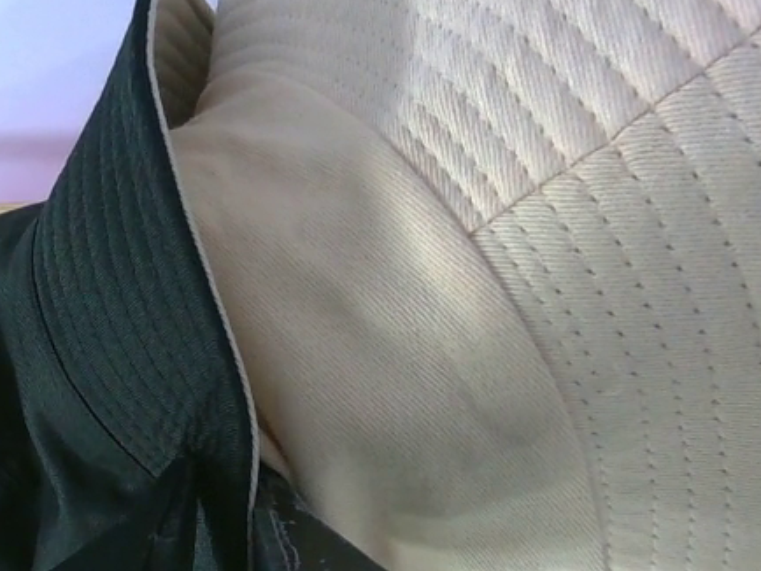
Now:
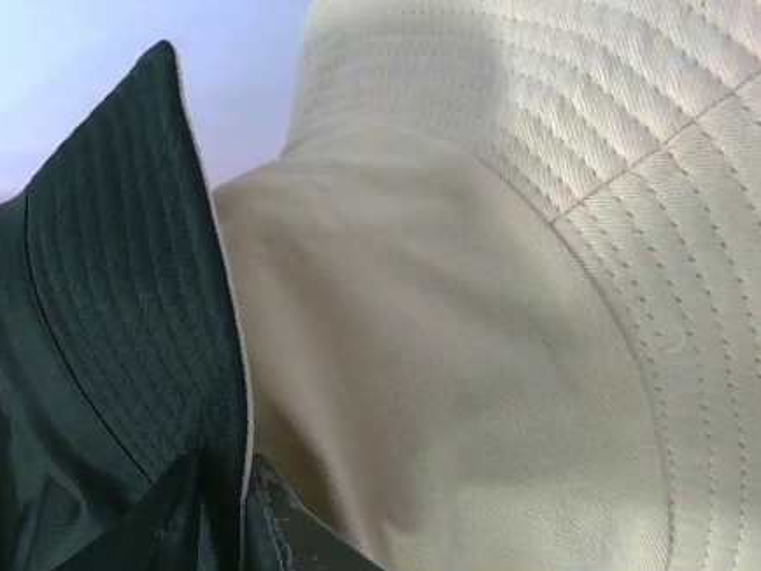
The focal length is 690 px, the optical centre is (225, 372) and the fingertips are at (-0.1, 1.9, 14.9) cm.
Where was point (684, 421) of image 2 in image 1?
[625, 466]
